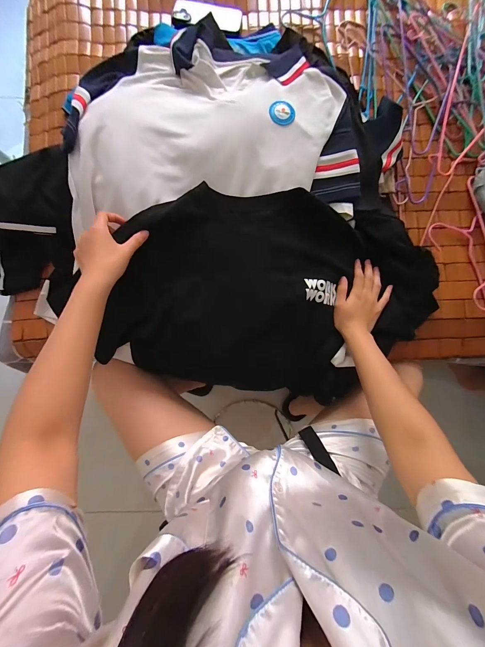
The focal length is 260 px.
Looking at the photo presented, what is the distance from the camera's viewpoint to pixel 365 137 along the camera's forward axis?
510 millimetres

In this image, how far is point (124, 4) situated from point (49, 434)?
35.55 inches

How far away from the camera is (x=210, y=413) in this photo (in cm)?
99.3

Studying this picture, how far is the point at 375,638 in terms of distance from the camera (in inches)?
6.37

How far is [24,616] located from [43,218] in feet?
1.84

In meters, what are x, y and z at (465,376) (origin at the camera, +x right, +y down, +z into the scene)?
(0.889, 0.212, 1.051)

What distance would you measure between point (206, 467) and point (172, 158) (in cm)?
55.2

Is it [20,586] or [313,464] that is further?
[313,464]

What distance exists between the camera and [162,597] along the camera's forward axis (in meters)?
0.19

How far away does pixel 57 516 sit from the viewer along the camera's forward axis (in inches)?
8.46

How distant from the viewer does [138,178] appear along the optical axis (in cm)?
45.1

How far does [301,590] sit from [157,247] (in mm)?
472

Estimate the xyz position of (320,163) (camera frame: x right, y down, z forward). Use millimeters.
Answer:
(148, -302, 498)

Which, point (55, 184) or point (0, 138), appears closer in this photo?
point (55, 184)

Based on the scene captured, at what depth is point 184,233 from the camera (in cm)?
47.5

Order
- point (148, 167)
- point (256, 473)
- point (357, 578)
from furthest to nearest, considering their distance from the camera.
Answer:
point (148, 167), point (256, 473), point (357, 578)

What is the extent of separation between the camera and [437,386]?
115.1 cm

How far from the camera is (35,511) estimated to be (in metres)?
0.21

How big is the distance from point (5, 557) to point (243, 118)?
63.5 centimetres

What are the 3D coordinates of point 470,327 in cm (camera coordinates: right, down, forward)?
(49.4, 0.9, 57.2)

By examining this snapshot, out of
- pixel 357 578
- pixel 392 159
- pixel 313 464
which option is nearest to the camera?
pixel 357 578

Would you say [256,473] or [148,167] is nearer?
[256,473]

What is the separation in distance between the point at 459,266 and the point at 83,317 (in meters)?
0.73
